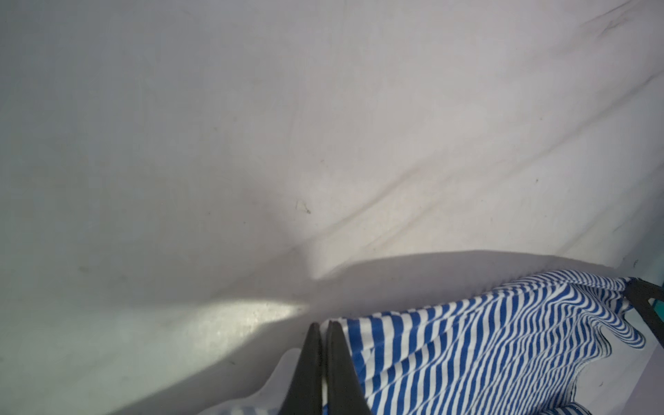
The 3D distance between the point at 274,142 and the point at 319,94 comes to 23 mm.
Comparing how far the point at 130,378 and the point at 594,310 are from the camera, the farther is the point at 594,310.
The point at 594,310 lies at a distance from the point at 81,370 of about 365 mm.
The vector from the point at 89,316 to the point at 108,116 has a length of 60 mm.
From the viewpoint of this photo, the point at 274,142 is 82 mm away.
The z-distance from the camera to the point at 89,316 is 76 mm.
